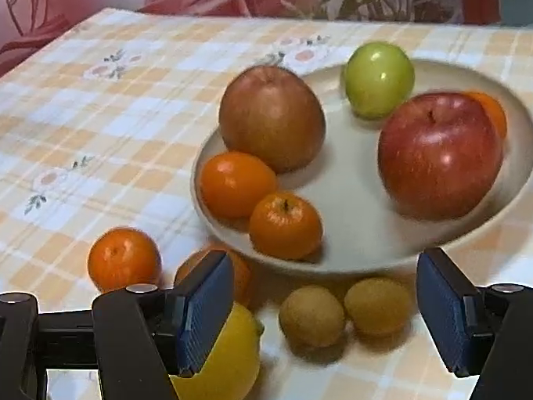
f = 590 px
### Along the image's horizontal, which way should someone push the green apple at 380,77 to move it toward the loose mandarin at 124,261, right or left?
left

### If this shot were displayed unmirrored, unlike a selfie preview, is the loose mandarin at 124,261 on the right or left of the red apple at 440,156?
left

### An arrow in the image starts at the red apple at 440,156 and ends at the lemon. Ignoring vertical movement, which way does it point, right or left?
left

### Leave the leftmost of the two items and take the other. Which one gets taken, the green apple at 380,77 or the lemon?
the green apple

